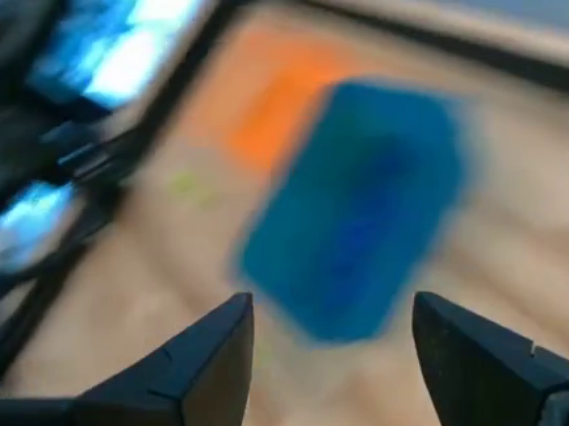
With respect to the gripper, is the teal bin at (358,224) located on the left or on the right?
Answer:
Right!
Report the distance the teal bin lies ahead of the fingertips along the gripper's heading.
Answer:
0.243 meters or so.
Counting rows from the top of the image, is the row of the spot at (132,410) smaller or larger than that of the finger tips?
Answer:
The row number is larger for the spot at (132,410).
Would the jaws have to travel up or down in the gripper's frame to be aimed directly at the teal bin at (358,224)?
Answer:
You'd move down.
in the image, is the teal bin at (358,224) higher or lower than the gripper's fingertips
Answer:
The teal bin at (358,224) is higher in the image.
